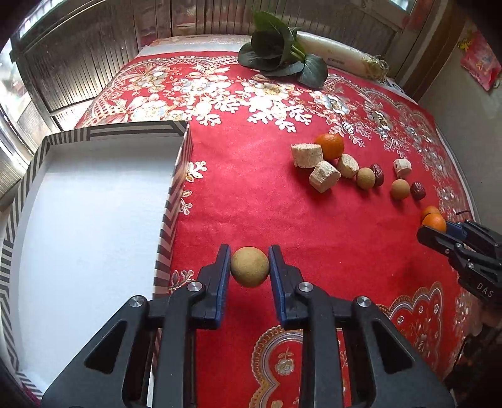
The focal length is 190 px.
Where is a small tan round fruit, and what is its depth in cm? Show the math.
Location: (250, 266)
Edges: (249, 246), (249, 287)
Span in the image = 287 - 246 = 41 px
Actual span ≈ 2.4 cm
Depth = focal length × actual span / span in the image = 190 × 2.4 / 41 = 11.1 cm
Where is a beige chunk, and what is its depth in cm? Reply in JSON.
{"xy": [325, 176], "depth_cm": 16.3}
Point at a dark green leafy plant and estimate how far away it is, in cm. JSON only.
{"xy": [274, 51], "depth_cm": 25.7}
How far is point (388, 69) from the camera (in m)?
0.318
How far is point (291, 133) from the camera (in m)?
0.215
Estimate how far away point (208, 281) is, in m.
0.085
